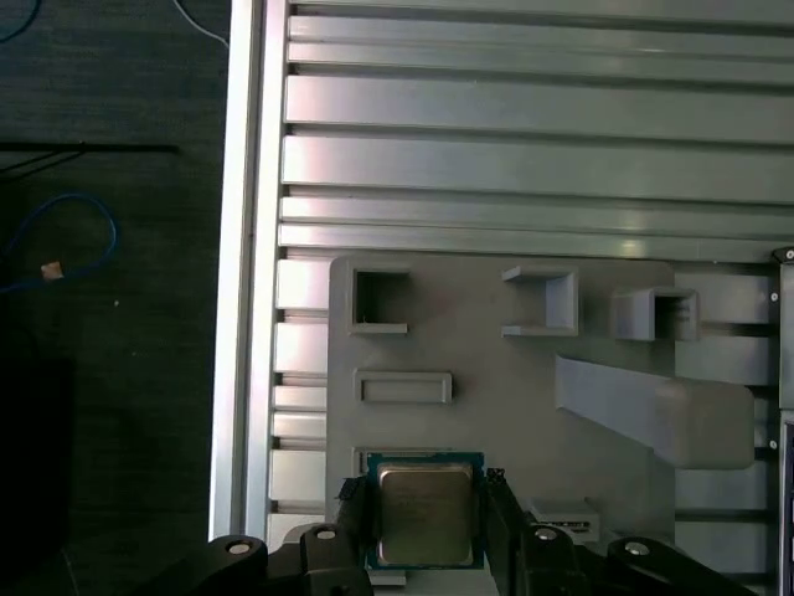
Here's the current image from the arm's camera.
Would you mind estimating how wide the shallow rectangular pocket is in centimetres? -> 1.9
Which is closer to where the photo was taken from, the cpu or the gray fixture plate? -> cpu
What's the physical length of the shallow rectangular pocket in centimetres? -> 5.8
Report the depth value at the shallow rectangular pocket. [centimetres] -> 29.4
